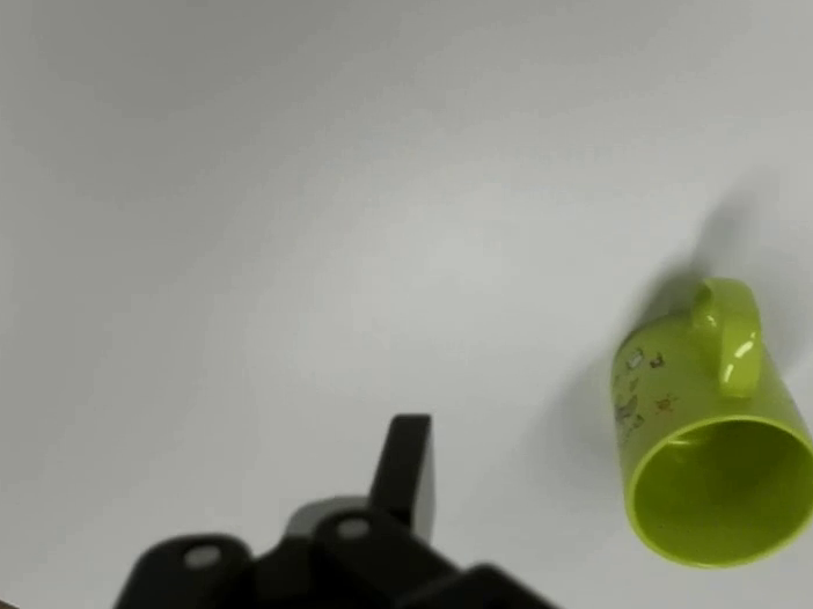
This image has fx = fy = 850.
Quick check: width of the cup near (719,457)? I'd put it at 3.1 in.
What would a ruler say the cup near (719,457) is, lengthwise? It measures roughly 4.8 in.
